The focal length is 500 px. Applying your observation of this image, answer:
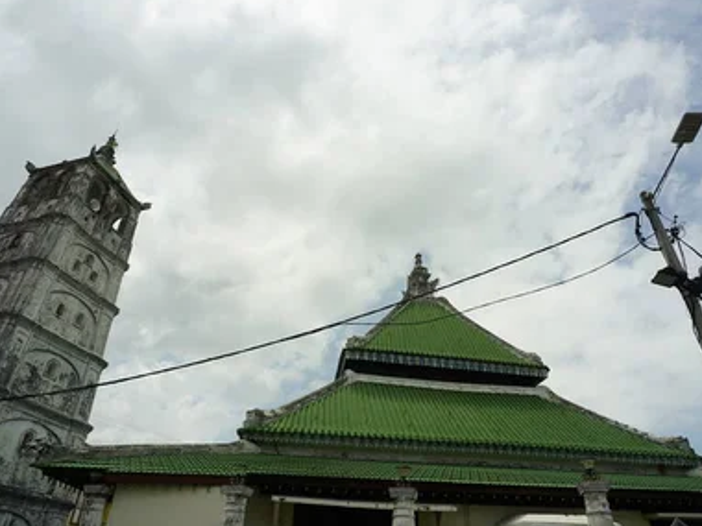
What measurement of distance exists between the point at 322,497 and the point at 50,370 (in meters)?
26.8

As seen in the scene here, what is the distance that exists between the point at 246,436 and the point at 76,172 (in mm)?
33752

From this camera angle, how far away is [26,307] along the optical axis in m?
31.0

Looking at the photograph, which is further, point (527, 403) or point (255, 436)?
point (527, 403)

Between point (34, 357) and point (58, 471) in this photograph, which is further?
point (34, 357)

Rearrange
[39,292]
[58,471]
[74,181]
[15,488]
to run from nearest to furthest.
1. [58,471]
2. [15,488]
3. [39,292]
4. [74,181]

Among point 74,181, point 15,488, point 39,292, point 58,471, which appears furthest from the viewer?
point 74,181

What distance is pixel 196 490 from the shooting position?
12.0 meters

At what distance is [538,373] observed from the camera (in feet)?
59.9

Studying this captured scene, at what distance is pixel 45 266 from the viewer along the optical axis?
33.1m

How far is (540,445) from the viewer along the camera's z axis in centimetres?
1385

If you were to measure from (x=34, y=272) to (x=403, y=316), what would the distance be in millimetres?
24923

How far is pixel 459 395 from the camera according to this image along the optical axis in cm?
1732

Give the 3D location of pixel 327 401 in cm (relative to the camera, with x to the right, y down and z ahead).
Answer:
(-69, 449, 1580)

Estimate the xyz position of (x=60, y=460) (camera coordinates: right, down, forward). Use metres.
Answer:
(-6.96, 4.80, 12.14)

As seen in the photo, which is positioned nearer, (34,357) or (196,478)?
(196,478)

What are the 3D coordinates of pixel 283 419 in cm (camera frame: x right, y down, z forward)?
(-191, 459, 1433)

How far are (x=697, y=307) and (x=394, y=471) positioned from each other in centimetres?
722

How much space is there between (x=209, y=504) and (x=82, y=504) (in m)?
2.70

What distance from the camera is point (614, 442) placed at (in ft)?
48.9

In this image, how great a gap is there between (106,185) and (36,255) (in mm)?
10596

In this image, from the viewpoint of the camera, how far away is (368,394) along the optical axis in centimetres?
1655

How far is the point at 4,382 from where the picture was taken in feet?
92.2
